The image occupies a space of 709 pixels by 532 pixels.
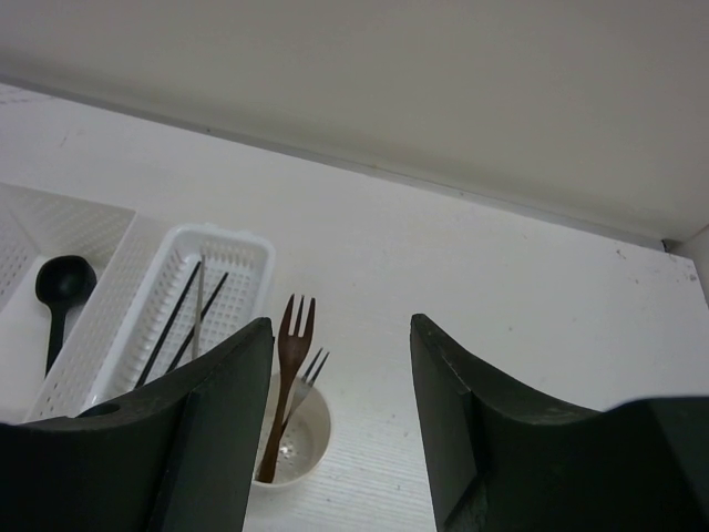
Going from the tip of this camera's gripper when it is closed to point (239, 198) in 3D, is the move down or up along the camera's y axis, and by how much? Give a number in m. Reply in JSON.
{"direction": "up", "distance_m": 0.099}

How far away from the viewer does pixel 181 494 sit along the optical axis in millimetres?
71

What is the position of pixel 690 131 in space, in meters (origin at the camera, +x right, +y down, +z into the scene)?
(0.362, -0.149, 0.468)

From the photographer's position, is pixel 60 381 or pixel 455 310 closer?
pixel 60 381

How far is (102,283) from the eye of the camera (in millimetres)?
309

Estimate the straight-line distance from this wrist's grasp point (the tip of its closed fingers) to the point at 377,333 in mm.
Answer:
293

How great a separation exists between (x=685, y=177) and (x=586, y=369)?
0.891 ft

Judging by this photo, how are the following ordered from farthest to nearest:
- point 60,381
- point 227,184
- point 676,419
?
point 227,184
point 60,381
point 676,419

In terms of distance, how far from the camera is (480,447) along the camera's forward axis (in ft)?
0.209

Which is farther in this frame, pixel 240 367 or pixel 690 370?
pixel 690 370

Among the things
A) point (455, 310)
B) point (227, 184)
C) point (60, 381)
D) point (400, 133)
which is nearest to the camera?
point (60, 381)

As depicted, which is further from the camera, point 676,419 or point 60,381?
point 60,381

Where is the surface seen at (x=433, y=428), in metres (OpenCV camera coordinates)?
(0.018, 0.037, 0.101)

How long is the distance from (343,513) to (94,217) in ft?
1.034

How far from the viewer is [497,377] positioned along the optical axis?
0.090 m

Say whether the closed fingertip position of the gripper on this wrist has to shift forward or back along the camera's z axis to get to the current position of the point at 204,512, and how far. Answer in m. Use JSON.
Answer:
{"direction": "back", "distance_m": 0.068}

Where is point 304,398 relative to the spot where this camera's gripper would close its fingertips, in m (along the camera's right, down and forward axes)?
(-0.033, 0.074, 0.165)

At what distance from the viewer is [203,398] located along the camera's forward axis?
0.082 m

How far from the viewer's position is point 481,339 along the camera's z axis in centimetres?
45.5

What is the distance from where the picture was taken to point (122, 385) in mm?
356

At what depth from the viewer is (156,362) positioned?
38.0 cm

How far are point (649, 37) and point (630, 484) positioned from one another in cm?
49.4

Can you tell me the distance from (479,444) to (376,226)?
45.2 cm

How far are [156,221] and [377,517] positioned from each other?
0.357 meters

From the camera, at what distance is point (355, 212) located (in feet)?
1.695

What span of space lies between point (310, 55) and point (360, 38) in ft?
0.197

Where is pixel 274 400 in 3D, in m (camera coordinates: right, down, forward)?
(-0.063, 0.100, 0.332)
